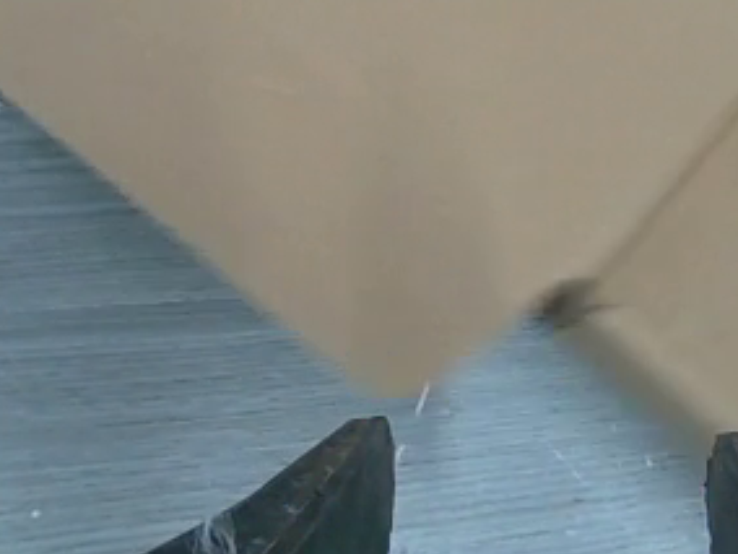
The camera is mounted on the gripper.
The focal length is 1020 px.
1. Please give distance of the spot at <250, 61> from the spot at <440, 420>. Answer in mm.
119
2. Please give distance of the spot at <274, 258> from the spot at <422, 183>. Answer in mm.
37
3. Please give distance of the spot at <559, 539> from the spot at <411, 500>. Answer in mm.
47
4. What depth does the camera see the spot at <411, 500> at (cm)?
29.8
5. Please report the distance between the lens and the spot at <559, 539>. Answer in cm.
30.2
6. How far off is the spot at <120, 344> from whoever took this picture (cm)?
29.0
